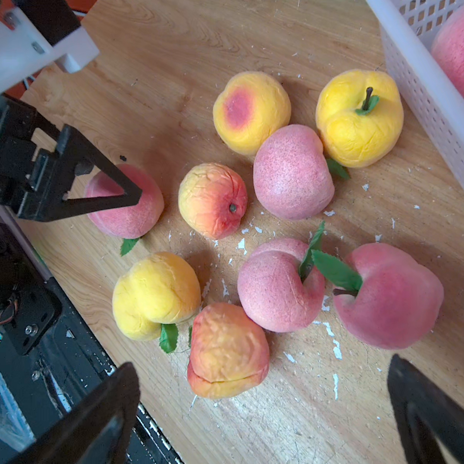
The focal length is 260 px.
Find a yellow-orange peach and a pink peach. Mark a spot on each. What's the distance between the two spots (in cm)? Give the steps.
Yellow-orange peach: pixel (229, 353), depth ≈ 20.3 cm
Pink peach: pixel (280, 302), depth ≈ 19.5 cm
Gap in the image plane ≈ 5.6 cm
Depth gap = 20.3 − 19.5 = 0.8 cm
Distance = √(gap in the image plane² + depth gap²) = √(5.6² + 0.8²) = 5.7 cm
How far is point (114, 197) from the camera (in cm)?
24.2
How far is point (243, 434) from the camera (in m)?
0.243
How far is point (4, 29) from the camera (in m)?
0.172
